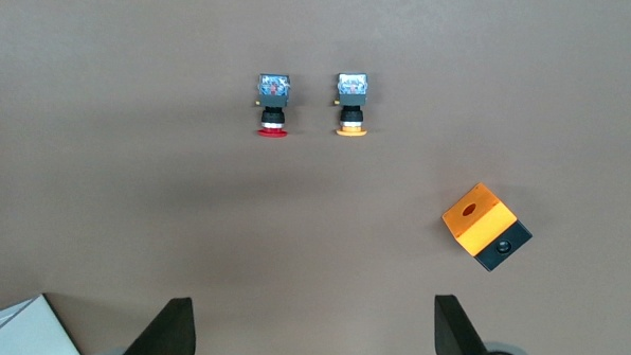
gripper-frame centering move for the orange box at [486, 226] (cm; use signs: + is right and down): 19, 7
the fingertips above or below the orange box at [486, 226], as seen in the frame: below
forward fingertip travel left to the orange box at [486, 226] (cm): 32
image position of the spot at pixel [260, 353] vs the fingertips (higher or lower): lower
